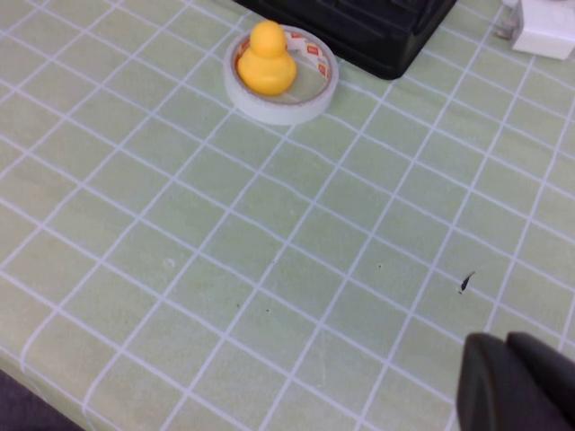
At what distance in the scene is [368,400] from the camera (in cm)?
33.4

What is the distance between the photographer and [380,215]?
0.401 m

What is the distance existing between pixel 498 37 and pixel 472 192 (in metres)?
0.186

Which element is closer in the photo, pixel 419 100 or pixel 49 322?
pixel 49 322

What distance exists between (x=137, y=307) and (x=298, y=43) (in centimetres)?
26.0

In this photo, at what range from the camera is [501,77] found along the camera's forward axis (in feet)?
1.601

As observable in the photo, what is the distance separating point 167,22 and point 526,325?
374 mm

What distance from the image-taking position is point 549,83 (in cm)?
49.2

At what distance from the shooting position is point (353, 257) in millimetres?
381

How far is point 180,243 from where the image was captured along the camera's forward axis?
0.371 m

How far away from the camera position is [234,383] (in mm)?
329

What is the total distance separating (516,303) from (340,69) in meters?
0.237

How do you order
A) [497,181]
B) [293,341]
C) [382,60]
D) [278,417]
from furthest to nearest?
[382,60] → [497,181] → [293,341] → [278,417]

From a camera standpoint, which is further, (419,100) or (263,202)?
(419,100)

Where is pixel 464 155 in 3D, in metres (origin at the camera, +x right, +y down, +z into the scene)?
(0.143, -0.058, 0.438)

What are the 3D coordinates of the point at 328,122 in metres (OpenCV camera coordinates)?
(0.035, -0.085, 0.439)

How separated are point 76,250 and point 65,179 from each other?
58 mm

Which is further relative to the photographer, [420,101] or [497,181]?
[420,101]

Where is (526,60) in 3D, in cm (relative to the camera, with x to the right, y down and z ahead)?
(22.1, -15.4, 50.4)

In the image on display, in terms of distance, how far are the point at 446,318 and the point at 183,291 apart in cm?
17.5

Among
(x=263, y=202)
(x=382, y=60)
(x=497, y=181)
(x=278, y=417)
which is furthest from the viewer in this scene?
(x=382, y=60)

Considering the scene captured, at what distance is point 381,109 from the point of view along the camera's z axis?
452 mm

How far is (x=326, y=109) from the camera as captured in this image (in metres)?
0.445
